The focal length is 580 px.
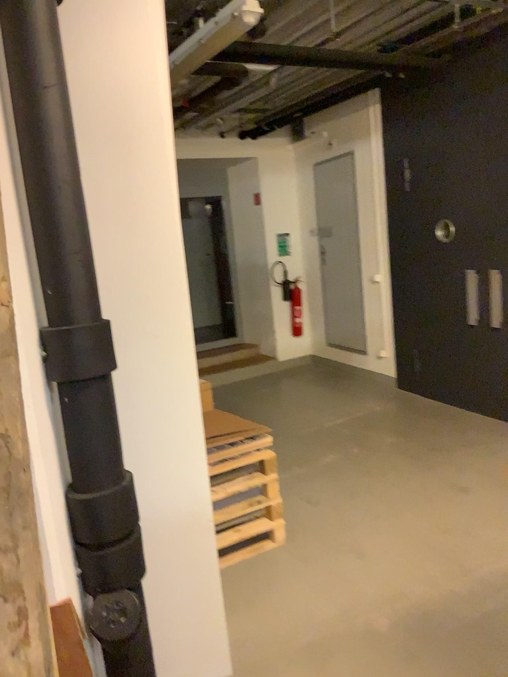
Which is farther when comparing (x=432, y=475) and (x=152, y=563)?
(x=432, y=475)

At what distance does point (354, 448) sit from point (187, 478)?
250cm

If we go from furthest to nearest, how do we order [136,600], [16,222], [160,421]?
[160,421] → [136,600] → [16,222]

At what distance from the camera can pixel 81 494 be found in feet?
5.42

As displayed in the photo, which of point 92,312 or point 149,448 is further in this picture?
point 149,448

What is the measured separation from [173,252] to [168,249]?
26 millimetres

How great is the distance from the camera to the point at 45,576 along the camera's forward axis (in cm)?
146

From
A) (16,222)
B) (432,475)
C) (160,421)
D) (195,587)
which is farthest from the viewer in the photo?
(432,475)

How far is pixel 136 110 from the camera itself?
70.4 inches

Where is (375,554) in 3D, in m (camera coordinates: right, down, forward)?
(0.61, 1.08, 2.89)

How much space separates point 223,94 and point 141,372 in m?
3.64

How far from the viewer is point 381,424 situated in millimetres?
4814

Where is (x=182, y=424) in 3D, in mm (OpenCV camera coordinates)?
(-248, 295, 2000)

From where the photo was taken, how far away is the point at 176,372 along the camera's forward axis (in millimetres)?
1956

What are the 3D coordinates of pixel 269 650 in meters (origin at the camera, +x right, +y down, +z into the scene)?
(0.06, 1.23, 2.30)

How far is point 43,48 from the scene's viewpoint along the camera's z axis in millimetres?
1480

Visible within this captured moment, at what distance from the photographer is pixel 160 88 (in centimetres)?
181

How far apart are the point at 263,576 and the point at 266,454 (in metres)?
0.59

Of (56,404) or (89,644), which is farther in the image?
(89,644)

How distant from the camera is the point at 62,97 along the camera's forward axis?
1512mm

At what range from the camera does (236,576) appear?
2820 millimetres

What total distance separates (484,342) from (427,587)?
99.8 inches

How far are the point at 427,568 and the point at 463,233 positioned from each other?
2871mm
